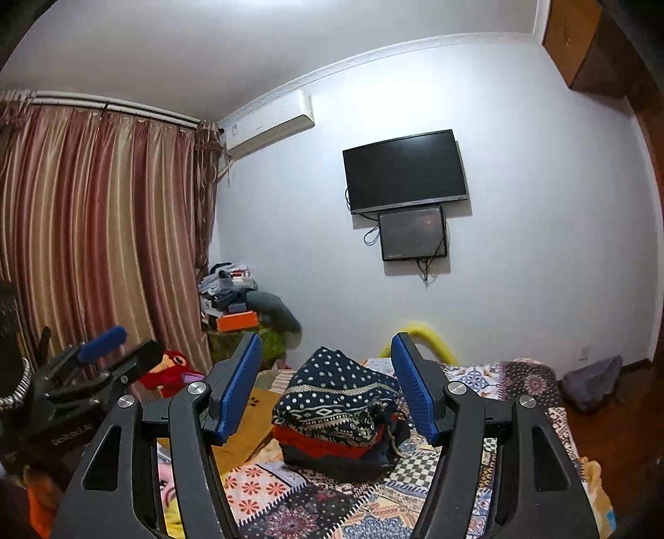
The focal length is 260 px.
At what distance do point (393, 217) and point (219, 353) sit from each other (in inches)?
59.03

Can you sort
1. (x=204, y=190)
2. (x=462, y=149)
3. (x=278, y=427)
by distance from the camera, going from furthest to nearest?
(x=204, y=190)
(x=462, y=149)
(x=278, y=427)

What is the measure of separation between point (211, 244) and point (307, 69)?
1.754 metres

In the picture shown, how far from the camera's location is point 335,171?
164.4cm

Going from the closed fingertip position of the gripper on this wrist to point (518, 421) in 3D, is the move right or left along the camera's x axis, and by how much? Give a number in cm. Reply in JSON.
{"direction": "right", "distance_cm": 6.3}

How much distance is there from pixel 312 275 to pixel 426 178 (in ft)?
3.315

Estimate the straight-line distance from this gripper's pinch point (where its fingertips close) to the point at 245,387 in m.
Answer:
0.050

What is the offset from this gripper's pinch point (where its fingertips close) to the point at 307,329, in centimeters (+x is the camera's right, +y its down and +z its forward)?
(-12.5, 37.6, 177.1)

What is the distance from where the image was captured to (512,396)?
0.560 metres

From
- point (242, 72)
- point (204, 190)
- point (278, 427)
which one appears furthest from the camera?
point (204, 190)

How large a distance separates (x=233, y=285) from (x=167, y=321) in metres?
0.558

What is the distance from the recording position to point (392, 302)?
157.0 cm

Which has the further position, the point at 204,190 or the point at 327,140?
the point at 204,190

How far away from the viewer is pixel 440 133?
4.048 ft

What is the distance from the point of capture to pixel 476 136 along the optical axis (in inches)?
46.18

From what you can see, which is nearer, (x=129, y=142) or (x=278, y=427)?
(x=278, y=427)

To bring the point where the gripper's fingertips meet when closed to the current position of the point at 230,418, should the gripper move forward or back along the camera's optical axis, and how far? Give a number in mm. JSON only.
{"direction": "back", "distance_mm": 56}

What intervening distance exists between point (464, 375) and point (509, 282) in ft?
2.804

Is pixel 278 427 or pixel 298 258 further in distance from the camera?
pixel 298 258

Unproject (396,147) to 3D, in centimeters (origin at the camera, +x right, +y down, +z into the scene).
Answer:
(43.9, -77.1, 136.9)

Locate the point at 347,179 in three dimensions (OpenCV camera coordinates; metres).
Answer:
(0.145, -0.605, 1.544)

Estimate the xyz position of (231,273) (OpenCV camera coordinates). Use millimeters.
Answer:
(-696, -16, 1846)

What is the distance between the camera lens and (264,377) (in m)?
1.247

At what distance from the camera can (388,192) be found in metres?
1.428

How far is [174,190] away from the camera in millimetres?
1735

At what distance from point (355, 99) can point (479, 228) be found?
3.957 ft

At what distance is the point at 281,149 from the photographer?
6.005ft
